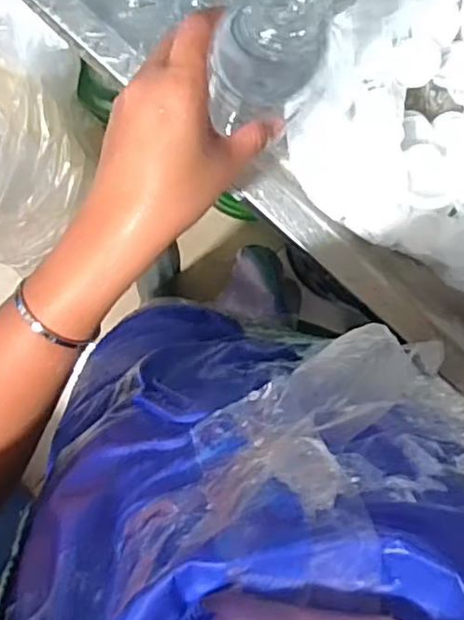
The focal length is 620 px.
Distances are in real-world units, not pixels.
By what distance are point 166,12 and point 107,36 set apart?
0.050 meters

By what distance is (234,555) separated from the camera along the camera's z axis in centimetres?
19.5

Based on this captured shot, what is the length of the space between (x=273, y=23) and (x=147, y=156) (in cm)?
17.9

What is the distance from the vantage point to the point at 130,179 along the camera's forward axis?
311 mm

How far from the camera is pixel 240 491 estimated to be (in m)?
0.220

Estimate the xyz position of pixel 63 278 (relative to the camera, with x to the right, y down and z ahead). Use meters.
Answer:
(-0.091, -0.018, 0.323)

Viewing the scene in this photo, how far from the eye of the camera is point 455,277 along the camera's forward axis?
46.0cm

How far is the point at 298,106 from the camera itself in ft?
1.472

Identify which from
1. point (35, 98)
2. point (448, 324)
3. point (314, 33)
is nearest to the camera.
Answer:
point (314, 33)

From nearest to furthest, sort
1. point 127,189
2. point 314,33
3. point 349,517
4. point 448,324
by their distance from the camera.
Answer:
point 349,517
point 127,189
point 314,33
point 448,324

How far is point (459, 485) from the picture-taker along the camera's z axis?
24.0 centimetres

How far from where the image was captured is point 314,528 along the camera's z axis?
0.198m

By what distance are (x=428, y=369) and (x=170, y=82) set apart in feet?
0.834

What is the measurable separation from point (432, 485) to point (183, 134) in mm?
191

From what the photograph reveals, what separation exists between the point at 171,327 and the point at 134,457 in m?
0.332

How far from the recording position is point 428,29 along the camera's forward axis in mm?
457

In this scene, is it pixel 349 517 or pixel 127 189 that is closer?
pixel 349 517

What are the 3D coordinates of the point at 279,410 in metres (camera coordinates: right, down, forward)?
(0.017, 0.038, 0.253)

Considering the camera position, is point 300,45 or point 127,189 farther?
point 300,45

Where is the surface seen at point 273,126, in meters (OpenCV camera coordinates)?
(0.022, -0.105, 0.351)

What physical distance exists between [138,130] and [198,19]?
66 millimetres

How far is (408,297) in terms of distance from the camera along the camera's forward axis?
490 millimetres

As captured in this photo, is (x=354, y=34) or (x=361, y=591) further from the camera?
(x=354, y=34)
